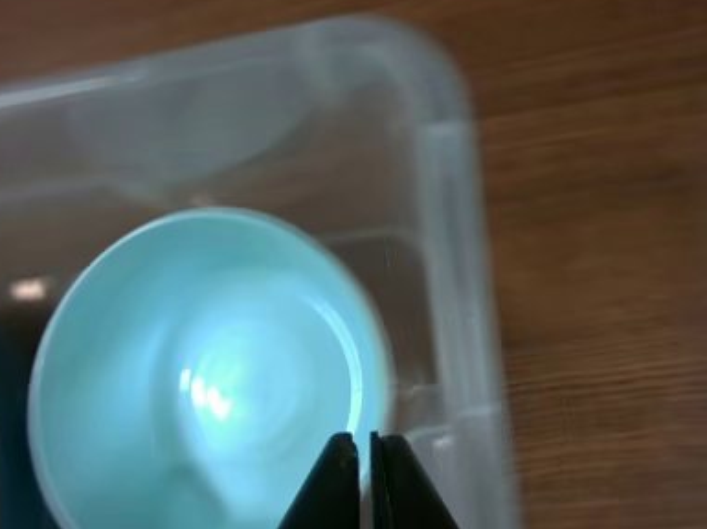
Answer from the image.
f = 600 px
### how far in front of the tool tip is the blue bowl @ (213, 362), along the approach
About 12.1 centimetres, forward only.

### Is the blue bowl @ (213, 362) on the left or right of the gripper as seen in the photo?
It's left for the blue bowl @ (213, 362).

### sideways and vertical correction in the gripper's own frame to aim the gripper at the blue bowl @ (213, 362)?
Go 6.6 centimetres to the left and 7.0 centimetres down.

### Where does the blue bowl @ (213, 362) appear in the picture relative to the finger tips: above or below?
The blue bowl @ (213, 362) appears above the finger tips in the picture.

